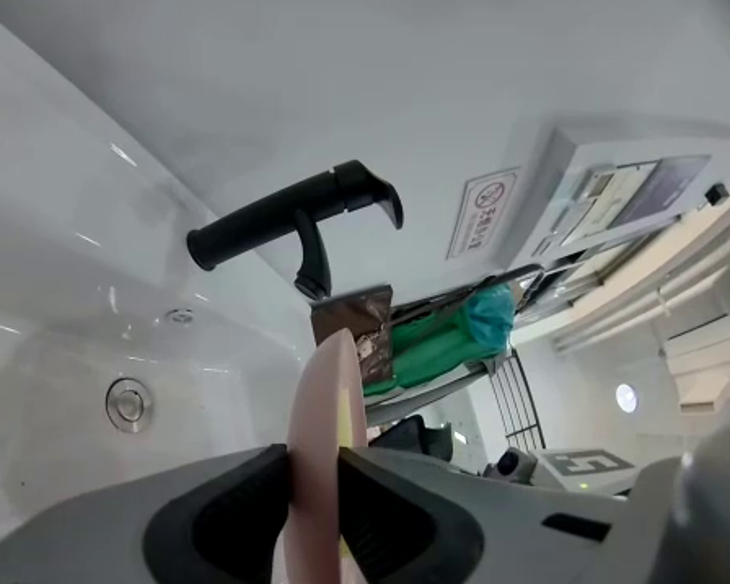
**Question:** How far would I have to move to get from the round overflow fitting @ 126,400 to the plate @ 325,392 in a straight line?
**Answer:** 25.3cm

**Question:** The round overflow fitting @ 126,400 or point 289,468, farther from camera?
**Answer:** the round overflow fitting @ 126,400

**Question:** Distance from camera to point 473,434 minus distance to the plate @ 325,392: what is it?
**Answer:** 451.5cm

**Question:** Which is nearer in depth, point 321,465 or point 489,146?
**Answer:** point 321,465

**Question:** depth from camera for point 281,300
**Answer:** 40.3cm

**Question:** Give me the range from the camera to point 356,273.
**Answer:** 54.2cm

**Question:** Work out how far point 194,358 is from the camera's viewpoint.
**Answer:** 27.2cm

